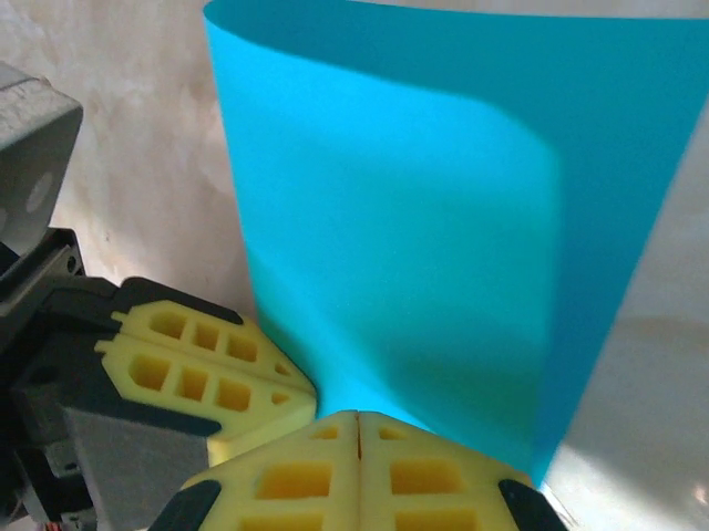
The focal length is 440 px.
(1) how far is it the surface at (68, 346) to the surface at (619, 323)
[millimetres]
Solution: roughly 131 mm
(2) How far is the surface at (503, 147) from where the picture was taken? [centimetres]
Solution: Depth: 9.5 cm.
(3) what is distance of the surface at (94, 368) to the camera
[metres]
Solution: About 0.108 m from the camera.
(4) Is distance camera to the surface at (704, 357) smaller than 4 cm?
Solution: Nope.
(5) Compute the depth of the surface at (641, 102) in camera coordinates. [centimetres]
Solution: 8.0 cm from the camera.
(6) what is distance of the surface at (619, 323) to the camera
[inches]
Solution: Depth: 3.4 in.
